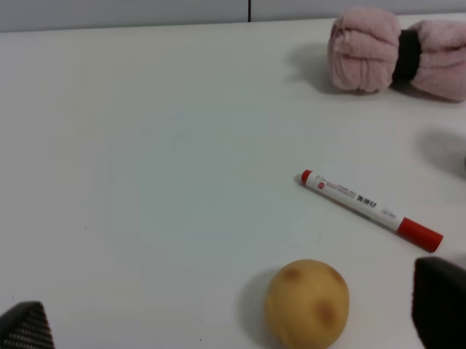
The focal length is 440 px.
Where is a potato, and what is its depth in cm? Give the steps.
Pixel: (308, 297)
Opposite edges: (265, 304), (348, 304)
Size in the image = 348 - 265 = 83 px
True size ≈ 6.4 cm
Depth = focal length · true size / size in the image = 440 · 6.4 / 83 = 33.9 cm
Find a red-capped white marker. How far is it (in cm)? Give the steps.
Pixel: (413, 232)
Opposite edges: (301, 175), (438, 245)
Size in the image = √((438 - 301)² + (245 - 175)²) = 154 px
True size ≈ 14.5 cm
Depth = focal length · true size / size in the image = 440 · 14.5 / 154 = 41.4 cm
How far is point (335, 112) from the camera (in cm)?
55.2
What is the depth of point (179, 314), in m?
0.382
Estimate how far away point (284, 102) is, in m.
0.564
